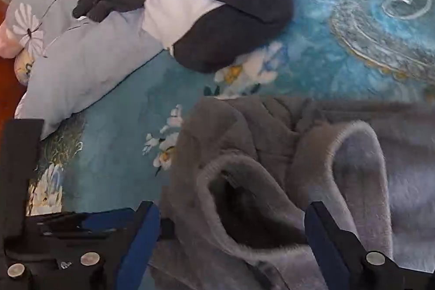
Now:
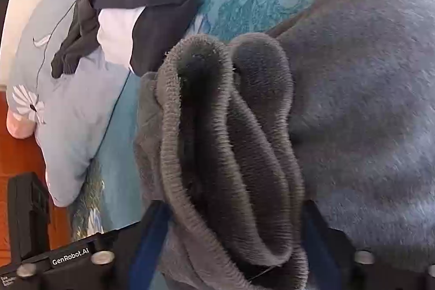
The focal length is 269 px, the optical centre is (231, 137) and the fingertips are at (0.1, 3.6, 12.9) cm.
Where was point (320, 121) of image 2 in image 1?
[403, 202]
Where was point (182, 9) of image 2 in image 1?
[264, 28]
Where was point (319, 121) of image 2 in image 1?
[403, 202]
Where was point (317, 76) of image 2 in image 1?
[406, 168]
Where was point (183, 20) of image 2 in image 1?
[259, 37]
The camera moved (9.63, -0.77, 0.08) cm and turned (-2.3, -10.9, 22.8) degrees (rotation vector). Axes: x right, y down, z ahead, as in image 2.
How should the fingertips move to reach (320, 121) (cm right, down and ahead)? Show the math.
In image 1: (403, 202)
Lens distortion: too large to triangulate
Depth ≈ 11.2 cm
Right of the camera ≈ 3.9 cm
Down from the camera ≈ -0.7 cm
From the fingertips = (right, down, depth) - fingertips = (3.9, -0.7, 11.2) - (0.1, 3.6, 12.9) = (3.8, -4.3, -1.7) cm
Between the fingers? no
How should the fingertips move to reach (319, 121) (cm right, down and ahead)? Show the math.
In image 1: (403, 202)
Lens distortion: too large to triangulate
Depth ≈ 11.2 cm
Right of the camera = (x - centre x) · depth / focal length = (319 - 231) · 11.2 / 269 = 3.7 cm
Down from the camera = (y - centre y) · depth / focal length = (121 - 137) · 11.2 / 269 = -0.7 cm
From the fingertips = (right, down, depth) - fingertips = (3.7, -0.7, 11.2) - (0.1, 3.6, 12.9) = (3.6, -4.3, -1.7) cm
Between the fingers? no
